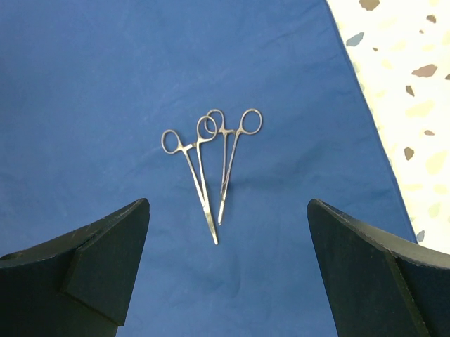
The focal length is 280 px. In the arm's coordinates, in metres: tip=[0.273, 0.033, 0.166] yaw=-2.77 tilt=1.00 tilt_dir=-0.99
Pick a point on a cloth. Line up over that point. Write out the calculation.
Cloth: pixel (100, 75)
Spot straight below the gripper: (270, 202)
Error right in the picture ≈ -0.219 m
Error up in the picture ≈ 0.162 m
Picture right, in the arm's axes = (cos(yaw), sin(yaw)) = (cos(-2.77), sin(-2.77)) = (-0.932, -0.363)
Picture up, in the arm's axes = (-sin(yaw), cos(yaw)) = (0.363, -0.932)
Move = error right × picture right + error up × picture up = -0.219 × (-0.932, -0.363) + 0.162 × (0.363, -0.932) = (0.263, -0.071) m
New position = tip + move = (0.273, 0.033) + (0.263, -0.071) = (0.536, -0.038) m
Length of the move = √(0.263² + (-0.071)²) = 0.272 m
Lined up to begin with (within 0.02 m)? 0.272 ≥ 0.02, so no
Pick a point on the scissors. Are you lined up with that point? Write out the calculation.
Scissors: pixel (180, 147)
Spot straight below the gripper: (270, 202)
Error right in the picture ≈ -0.103 m
Error up in the picture ≈ 0.061 m
Picture right, in the arm's axes = (cos(yaw), sin(yaw)) = (cos(-2.77), sin(-2.77)) = (-0.932, -0.363)
Picture up, in the arm's axes = (-sin(yaw), cos(yaw)) = (0.363, -0.932)
Move = error right × picture right + error up × picture up = -0.103 × (-0.932, -0.363) + 0.061 × (0.363, -0.932) = (0.118, -0.019) m
New position = tip + move = (0.273, 0.033) + (0.118, -0.019) = (0.391, 0.014) m
Length of the move = √(0.118² + (-0.019)²) = 0.120 m
Lined up (within 0.02 m)? 0.120 ≥ 0.02, so no
